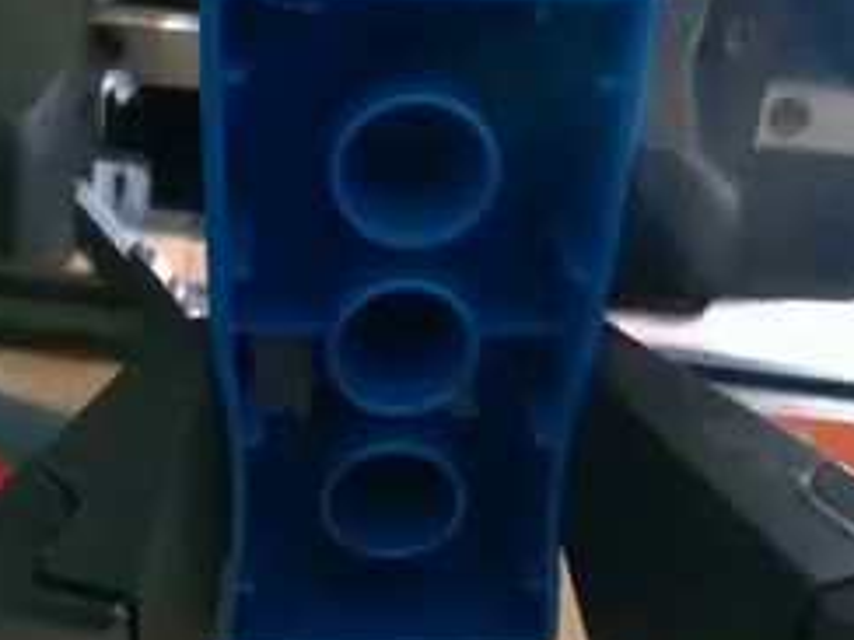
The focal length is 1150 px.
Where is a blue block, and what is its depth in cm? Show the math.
Position in the image: (425, 43)
Opposite edges: (211, 286), (607, 286)
Apparent span = 607 - 211 = 396 px
Physical span ≈ 3.0 cm
Distance = focal length × physical span / apparent span = 1150 × 3.0 / 396 = 8.7 cm
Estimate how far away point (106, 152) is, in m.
0.170
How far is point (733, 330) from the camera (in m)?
0.728
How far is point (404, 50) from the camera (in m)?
0.082
